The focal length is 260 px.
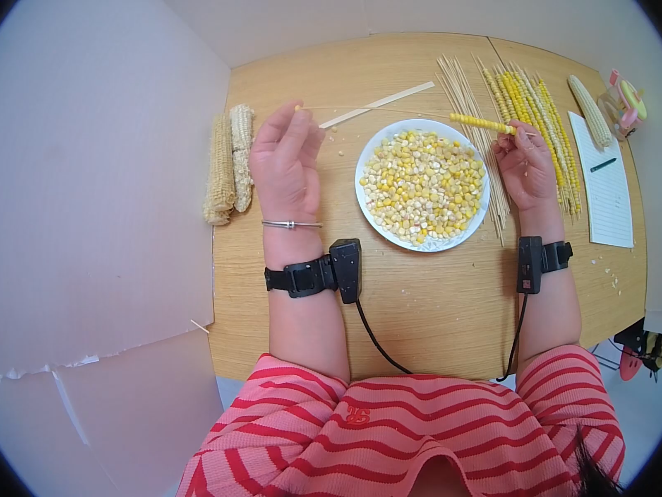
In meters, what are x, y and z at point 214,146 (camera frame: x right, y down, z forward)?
(-0.180, -0.156, 0.342)

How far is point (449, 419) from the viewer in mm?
207

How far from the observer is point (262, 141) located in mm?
243

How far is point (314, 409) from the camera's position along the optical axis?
0.21 meters

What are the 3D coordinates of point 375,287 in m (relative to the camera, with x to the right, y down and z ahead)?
(0.060, 0.054, 0.340)

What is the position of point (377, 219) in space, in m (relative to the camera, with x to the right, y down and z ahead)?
(0.058, -0.036, 0.314)

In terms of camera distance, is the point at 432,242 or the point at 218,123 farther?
the point at 218,123

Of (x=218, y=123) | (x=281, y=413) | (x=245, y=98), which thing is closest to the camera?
(x=281, y=413)

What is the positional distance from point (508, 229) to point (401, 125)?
216 mm

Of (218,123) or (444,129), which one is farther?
(218,123)

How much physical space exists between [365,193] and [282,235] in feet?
0.42

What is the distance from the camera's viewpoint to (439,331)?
31.8 cm

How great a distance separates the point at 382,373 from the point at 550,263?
0.28 meters

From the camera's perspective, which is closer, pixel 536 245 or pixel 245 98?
pixel 536 245

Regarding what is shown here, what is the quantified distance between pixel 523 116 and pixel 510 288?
0.909 ft

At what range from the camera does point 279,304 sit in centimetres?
27.6

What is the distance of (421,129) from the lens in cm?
31.4

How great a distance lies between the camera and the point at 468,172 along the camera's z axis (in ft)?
0.94

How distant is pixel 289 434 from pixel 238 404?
0.07m

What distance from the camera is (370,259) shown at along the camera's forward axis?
0.34m

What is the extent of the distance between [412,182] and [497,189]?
141 millimetres

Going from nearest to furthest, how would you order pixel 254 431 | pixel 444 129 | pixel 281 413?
1. pixel 254 431
2. pixel 281 413
3. pixel 444 129

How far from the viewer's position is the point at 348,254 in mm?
272
